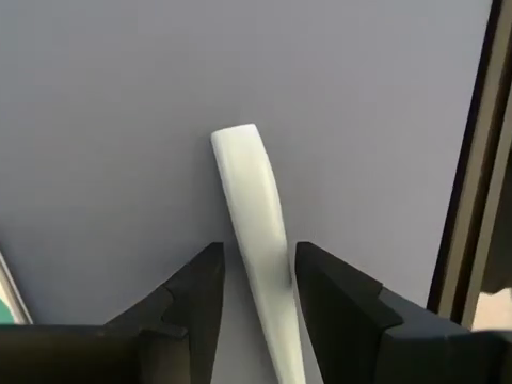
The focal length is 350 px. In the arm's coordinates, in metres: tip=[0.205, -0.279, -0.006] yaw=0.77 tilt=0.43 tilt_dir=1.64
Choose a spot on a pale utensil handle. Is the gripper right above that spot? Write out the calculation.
Pale utensil handle: at (255, 218)
Going straight down, the gripper lands at: (257, 255)
Gap right in the picture ~ -0.003 m
Gap up in the picture ~ 0.013 m
Picture right, in the arm's axes = (cos(yaw), sin(yaw)) = (cos(0.77), sin(0.77)) = (0.718, 0.696)
Picture up, in the arm's axes = (-sin(yaw), cos(yaw)) = (-0.696, 0.718)
Move = gap right * picture right + gap up * picture up = -0.003 * (0.718, 0.696) + 0.013 * (-0.696, 0.718) = (-0.011, 0.007) m
New position = tip + move = (0.205, -0.279) + (-0.011, 0.007) = (0.194, -0.272) m
Distance to move = sqrt((-0.011)**2 + 0.007**2) = 0.013 m
Lined up (within 0.02 m)? 0.013 < 0.02, so yes
